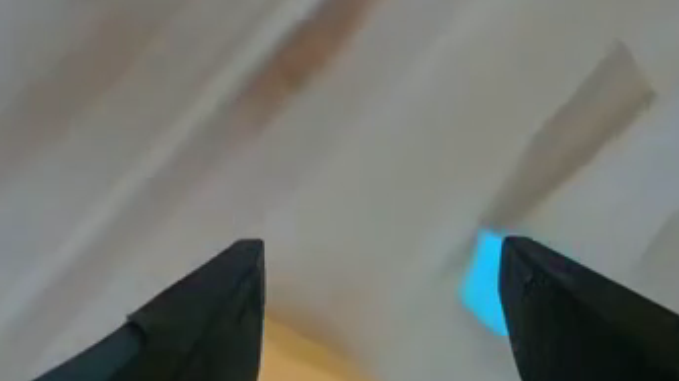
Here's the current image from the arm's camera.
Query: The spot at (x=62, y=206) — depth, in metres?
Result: 0.188 metres
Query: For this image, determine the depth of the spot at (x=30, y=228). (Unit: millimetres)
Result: 186 millimetres
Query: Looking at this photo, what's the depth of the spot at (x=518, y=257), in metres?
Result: 0.099 metres
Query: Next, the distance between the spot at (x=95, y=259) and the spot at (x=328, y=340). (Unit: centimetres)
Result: 8.8 centimetres
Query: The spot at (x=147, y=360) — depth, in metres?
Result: 0.066 metres
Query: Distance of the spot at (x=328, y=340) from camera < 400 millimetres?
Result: yes
